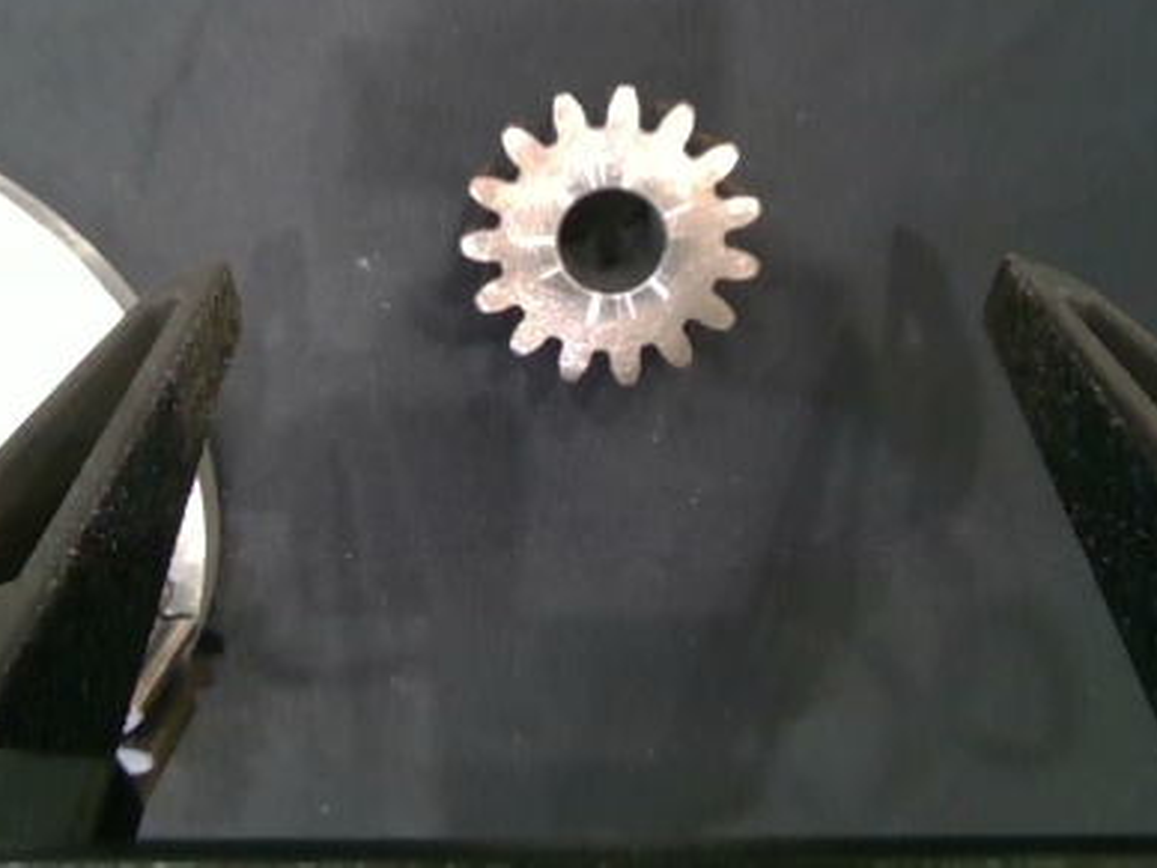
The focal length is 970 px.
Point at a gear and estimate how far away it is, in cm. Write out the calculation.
Pixel: (624, 296)
Endpoints: (611, 96), (611, 371)
Apparent size = 371 - 96 = 275 px
Physical size ≈ 3.9 cm
Distance = focal length * physical size / apparent size = 970 * 3.9 / 275 = 13.8 cm
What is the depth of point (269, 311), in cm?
16.5
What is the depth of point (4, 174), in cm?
16.0
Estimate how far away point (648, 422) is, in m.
0.168
